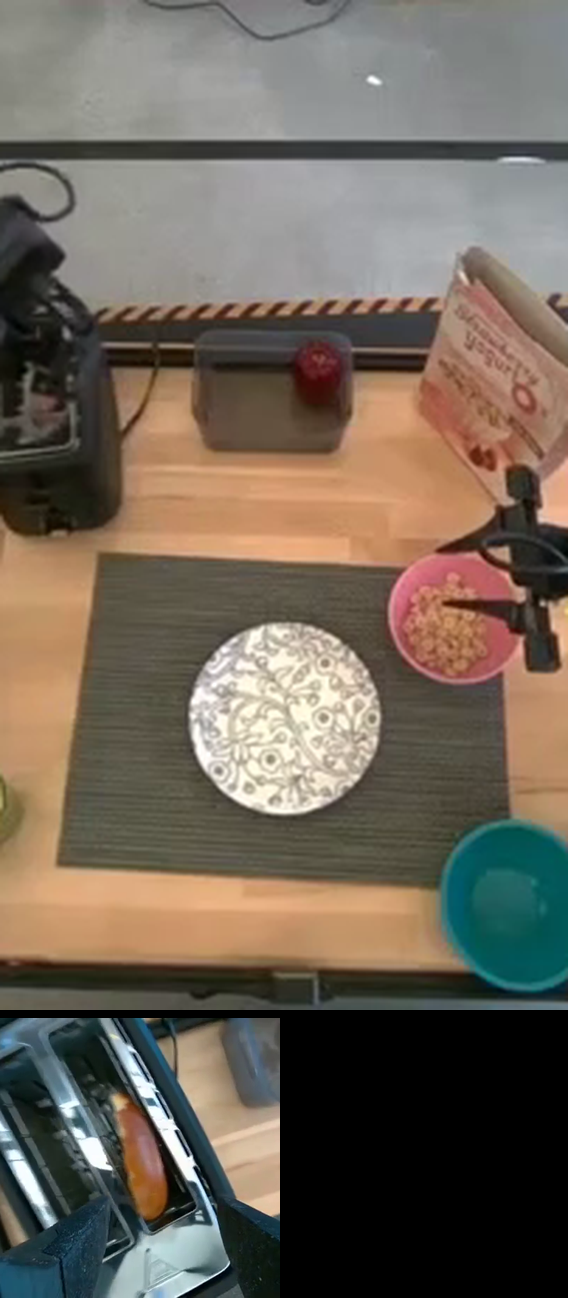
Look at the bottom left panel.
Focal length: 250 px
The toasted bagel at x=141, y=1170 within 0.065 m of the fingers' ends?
Yes.
